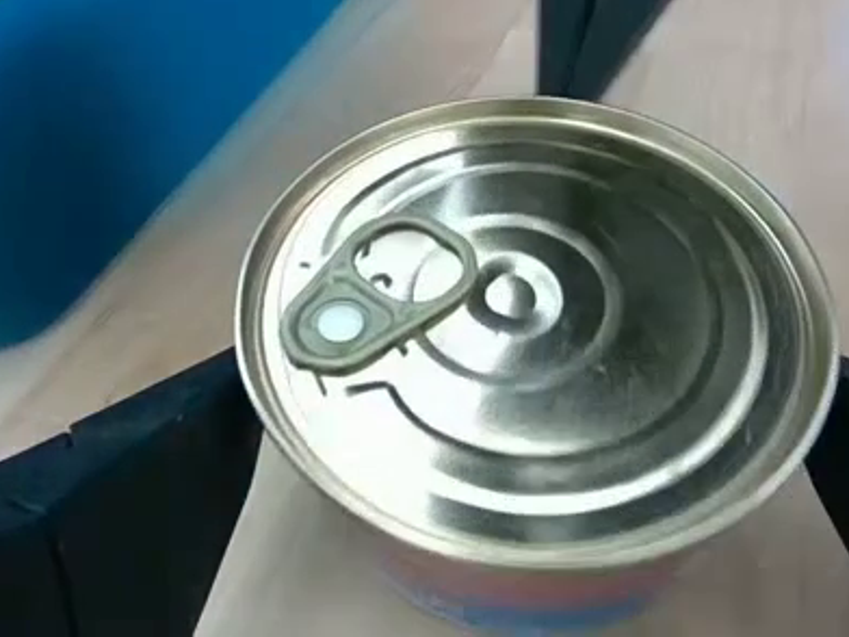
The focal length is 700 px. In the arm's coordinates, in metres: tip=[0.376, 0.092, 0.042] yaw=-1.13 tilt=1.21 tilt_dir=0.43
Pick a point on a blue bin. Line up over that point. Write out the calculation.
Blue bin: pixel (79, 115)
Going straight down, the gripper lands at: (518, 376)
Gap right in the picture ≈ -0.093 m
Gap up in the picture ≈ 0.066 m
Picture right, in the arm's axes = (cos(yaw), sin(yaw)) = (cos(-1.13), sin(-1.13)) = (0.427, -0.904)
Picture up, in the arm's axes = (-sin(yaw), cos(yaw)) = (0.904, 0.427)
Move = gap right × picture right + gap up × picture up = -0.093 × (0.427, -0.904) + 0.066 × (0.904, 0.427) = (0.020, 0.112) m
Goal = tip + move = (0.376, 0.092) + (0.020, 0.112) = (0.396, 0.204) m
Distance to move = √(0.020² + 0.112²) = 0.114 m
Lined up before moving (within 0.02 m)? 0.114 ≥ 0.02, so no
